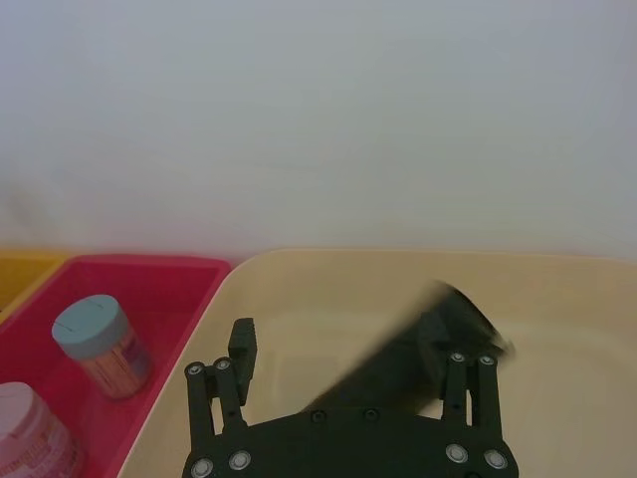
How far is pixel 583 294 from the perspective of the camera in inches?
12.91

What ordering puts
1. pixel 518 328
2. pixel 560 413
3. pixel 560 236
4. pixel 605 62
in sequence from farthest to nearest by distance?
pixel 518 328
pixel 560 236
pixel 560 413
pixel 605 62

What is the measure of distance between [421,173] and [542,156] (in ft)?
0.290

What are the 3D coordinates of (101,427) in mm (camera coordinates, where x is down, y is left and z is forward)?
(156, 179, 319)

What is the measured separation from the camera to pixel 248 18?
26.6 centimetres

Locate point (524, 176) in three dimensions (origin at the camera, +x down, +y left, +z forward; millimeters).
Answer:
(-47, -158, 301)

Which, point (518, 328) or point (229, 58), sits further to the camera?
point (518, 328)

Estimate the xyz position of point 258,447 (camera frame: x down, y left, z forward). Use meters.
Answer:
(0.055, 0.016, 0.102)

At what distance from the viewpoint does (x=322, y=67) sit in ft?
0.910

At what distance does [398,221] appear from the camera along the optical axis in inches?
13.47

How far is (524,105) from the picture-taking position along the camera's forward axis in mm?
271

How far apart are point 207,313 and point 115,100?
189 millimetres

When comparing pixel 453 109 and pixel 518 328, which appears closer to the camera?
pixel 453 109

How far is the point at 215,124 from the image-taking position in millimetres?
317

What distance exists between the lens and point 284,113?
30.1cm

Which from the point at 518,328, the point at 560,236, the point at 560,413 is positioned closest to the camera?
the point at 560,413

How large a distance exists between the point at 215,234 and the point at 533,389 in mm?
308

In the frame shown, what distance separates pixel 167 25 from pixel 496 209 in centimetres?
28.7

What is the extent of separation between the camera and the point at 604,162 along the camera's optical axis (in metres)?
0.284

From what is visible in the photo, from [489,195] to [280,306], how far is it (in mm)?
215

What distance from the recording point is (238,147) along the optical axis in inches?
12.82

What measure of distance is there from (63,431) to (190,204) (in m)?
0.202

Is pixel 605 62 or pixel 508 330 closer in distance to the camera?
pixel 605 62
